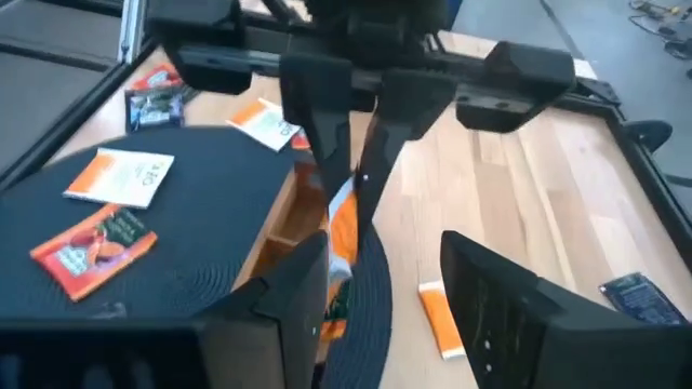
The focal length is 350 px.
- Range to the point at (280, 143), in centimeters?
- 41.9 centimeters
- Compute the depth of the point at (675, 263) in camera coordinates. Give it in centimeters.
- 40.2 centimeters
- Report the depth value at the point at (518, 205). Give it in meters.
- 0.422 meters
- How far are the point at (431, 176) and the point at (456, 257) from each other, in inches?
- 13.9 inches
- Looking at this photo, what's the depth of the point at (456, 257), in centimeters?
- 9.0 centimeters
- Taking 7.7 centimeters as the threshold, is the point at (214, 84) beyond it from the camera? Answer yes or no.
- Yes
